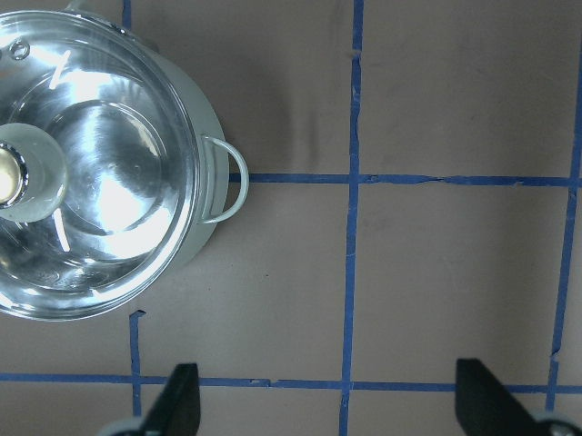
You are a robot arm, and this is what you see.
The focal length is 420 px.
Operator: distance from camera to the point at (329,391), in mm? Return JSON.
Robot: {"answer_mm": 485}
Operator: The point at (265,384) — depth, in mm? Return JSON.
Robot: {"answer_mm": 486}
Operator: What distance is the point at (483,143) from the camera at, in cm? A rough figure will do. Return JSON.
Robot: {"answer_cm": 45}
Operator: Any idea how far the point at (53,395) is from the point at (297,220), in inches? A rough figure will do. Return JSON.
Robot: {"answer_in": 14}
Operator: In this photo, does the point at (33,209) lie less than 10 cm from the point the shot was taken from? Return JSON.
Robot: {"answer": false}
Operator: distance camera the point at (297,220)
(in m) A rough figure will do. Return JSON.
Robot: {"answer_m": 0.46}
